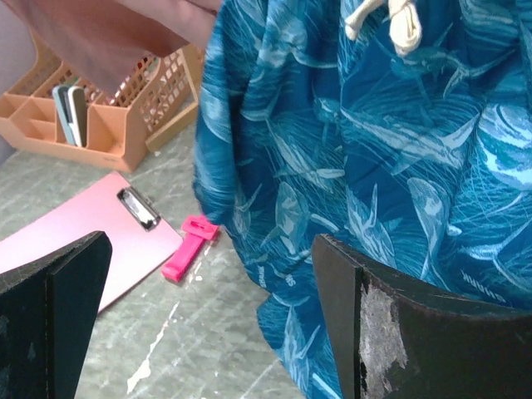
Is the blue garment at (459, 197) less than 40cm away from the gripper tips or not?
yes
